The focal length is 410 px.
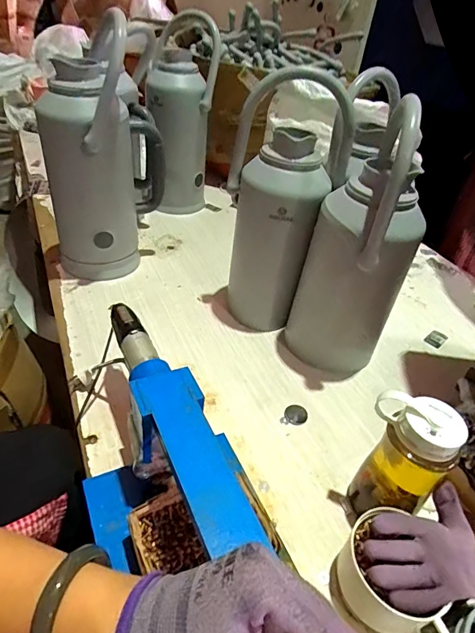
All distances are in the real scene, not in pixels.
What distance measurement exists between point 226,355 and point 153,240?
416mm

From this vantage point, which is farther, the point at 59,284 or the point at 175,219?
the point at 175,219

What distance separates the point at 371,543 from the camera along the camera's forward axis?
1.445 ft

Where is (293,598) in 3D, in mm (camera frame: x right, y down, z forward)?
(30, 151, 219)

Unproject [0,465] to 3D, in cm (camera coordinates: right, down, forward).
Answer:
(-27.9, 17.6, 48.4)

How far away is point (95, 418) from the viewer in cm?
61.3

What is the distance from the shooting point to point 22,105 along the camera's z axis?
1599 mm

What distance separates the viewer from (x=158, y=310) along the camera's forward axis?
82.4 cm

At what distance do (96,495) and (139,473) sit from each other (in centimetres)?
8.8

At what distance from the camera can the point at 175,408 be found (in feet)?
1.44

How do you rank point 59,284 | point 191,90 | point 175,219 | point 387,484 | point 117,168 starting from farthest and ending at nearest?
point 175,219 > point 191,90 > point 59,284 > point 117,168 > point 387,484

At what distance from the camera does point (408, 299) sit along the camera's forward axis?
3.072ft

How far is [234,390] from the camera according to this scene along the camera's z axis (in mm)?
686

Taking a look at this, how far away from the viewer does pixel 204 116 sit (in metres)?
1.01

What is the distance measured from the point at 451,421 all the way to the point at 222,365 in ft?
1.25

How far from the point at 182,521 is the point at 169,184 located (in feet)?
2.78

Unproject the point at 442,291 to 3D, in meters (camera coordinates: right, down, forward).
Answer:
(0.495, -0.062, 0.990)

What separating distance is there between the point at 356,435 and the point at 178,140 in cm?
80.2

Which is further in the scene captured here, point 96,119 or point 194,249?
point 194,249

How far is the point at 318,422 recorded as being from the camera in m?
0.66

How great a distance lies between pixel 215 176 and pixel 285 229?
69.2 centimetres

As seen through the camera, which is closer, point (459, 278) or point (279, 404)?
point (279, 404)

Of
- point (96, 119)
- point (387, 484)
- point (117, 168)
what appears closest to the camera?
point (387, 484)
